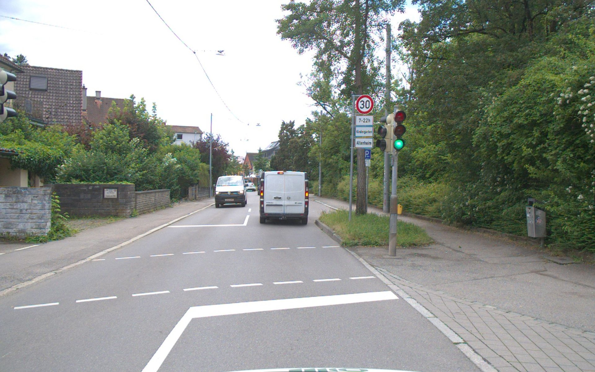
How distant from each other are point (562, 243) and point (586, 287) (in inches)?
119

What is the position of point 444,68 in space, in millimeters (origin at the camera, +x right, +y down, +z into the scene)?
(4555, -3494, 15992)

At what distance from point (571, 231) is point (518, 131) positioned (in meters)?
2.76

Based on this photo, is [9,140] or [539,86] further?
[9,140]

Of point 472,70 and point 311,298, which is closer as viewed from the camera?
point 311,298

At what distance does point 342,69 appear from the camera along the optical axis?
60.4ft

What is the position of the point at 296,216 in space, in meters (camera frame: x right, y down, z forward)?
(-0.23, 1.17, 18.16)

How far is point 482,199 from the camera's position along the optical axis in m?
15.2

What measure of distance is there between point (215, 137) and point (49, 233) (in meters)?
43.9

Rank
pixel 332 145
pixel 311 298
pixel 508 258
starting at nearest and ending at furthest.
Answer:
pixel 311 298
pixel 508 258
pixel 332 145

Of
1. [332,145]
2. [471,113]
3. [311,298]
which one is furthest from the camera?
[332,145]

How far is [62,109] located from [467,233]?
34.4 m

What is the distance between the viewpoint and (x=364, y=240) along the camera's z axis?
12892mm

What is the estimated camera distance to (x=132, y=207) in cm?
2060

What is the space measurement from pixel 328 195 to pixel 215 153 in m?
14.9

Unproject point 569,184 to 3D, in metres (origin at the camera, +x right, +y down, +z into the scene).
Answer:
(5.88, 0.03, 11.03)

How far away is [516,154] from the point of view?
40.7 feet

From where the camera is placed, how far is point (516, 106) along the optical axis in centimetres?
1155

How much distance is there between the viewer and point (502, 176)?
14.3 meters

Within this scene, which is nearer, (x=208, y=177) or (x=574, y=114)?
(x=574, y=114)

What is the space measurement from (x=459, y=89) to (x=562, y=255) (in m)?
6.73

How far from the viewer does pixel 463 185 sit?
1733 cm

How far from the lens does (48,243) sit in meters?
12.5
